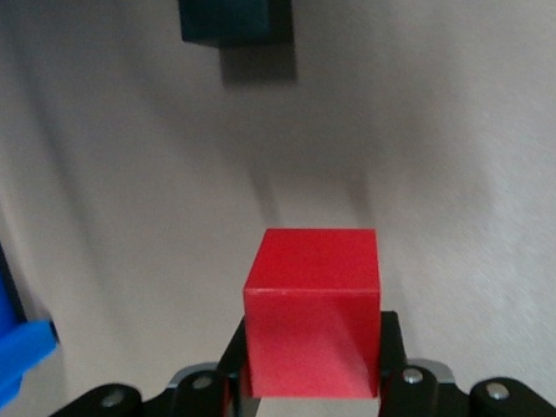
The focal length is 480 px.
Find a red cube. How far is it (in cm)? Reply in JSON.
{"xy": [314, 311], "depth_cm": 12.1}
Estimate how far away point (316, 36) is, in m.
0.207
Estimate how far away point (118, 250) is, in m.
0.238
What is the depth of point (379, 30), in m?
0.203
